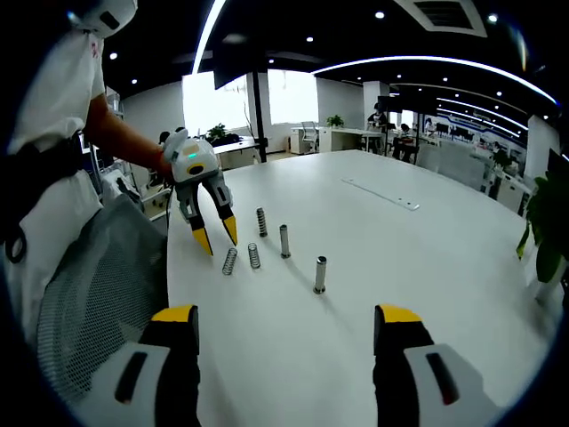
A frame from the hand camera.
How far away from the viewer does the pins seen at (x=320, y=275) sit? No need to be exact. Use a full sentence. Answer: From where the picture was taken, the pins seen at (x=320, y=275) are about 23 cm away.
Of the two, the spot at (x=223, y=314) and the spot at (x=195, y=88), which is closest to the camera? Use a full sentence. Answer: Comparing the spot at (x=223, y=314) and the spot at (x=195, y=88), the smaller distance from the camera belongs to the spot at (x=223, y=314).
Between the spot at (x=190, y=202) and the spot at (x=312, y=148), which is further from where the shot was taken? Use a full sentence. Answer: As for the spot at (x=312, y=148) and the spot at (x=190, y=202), the farther away is the spot at (x=312, y=148).
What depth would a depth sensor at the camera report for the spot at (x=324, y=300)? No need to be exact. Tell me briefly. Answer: The spot at (x=324, y=300) sits 23 cm from the camera.
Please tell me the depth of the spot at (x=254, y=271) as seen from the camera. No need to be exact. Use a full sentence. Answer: The distance between the lens and the spot at (x=254, y=271) is 29 cm.
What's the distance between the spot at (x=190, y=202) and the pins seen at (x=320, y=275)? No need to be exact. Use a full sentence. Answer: In the real scene, the spot at (x=190, y=202) and the pins seen at (x=320, y=275) are separated by 23 cm, point to point.
